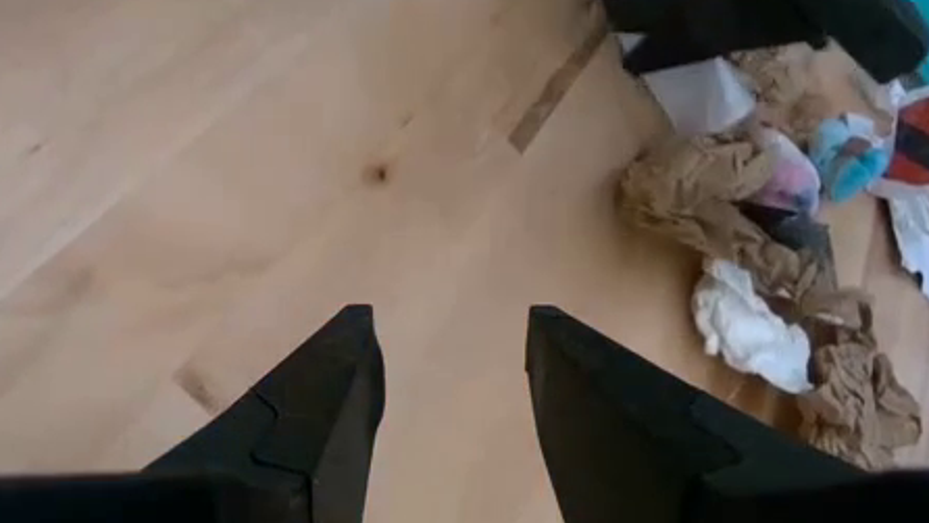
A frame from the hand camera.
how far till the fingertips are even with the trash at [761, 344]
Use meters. 0.165 meters forward.
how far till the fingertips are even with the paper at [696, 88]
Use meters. 0.224 meters forward.
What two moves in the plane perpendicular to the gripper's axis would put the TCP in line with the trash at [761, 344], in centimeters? Move 15.2 centimeters to the right and 9.9 centimeters down.
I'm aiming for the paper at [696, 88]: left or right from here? Confirmed: right.
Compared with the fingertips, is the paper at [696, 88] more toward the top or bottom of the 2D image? The paper at [696, 88] is closer to the top edge than the fingertips.
